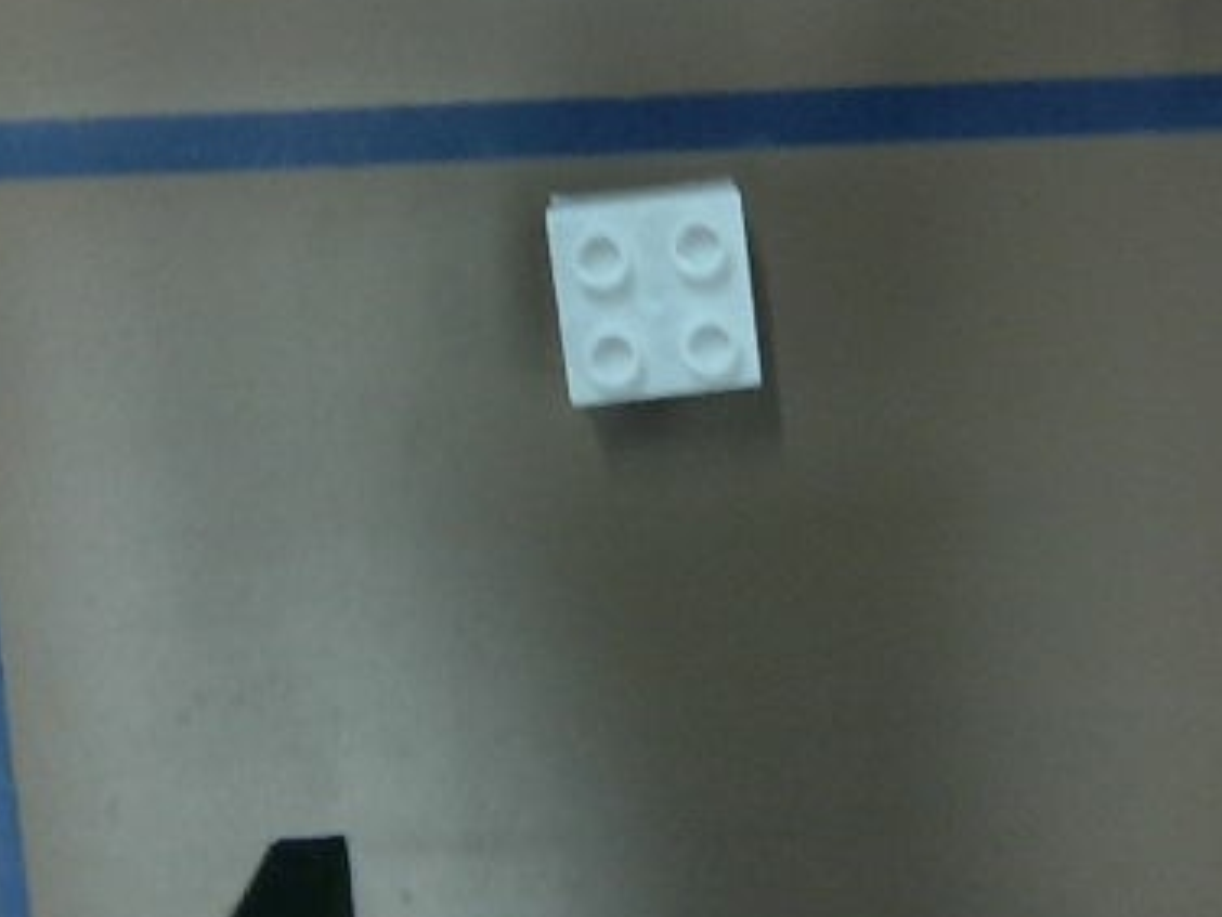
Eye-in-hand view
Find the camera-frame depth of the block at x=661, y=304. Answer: 0.243 m, roughly.
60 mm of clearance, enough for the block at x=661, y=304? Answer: Yep
